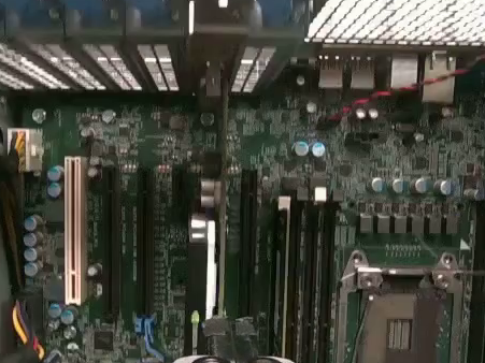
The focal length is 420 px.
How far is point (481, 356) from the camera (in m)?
0.260
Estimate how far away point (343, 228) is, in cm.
25.5
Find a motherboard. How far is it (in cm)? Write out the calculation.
Location: (342, 251)
Opposite edges: (24, 255), (476, 246)
Apparent span = sqrt((476 - 24)**2 + (255 - 246)**2) = 452 px
Physical span ~ 27.2 cm
Distance from the camera = focal length * physical span / apparent span = 420 * 27.2 / 452 = 25.3 cm
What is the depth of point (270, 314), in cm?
25.6
